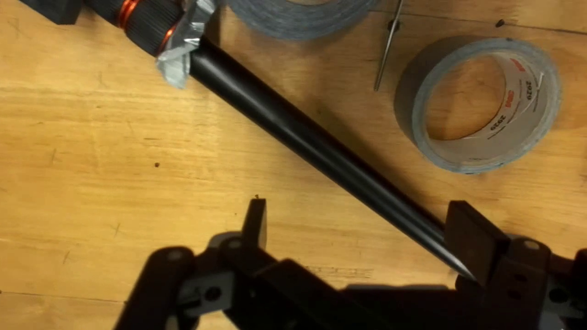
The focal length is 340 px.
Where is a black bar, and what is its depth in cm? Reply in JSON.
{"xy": [221, 74], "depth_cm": 22.2}
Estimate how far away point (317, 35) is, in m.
0.211
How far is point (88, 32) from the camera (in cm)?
25.7
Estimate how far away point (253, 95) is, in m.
0.229
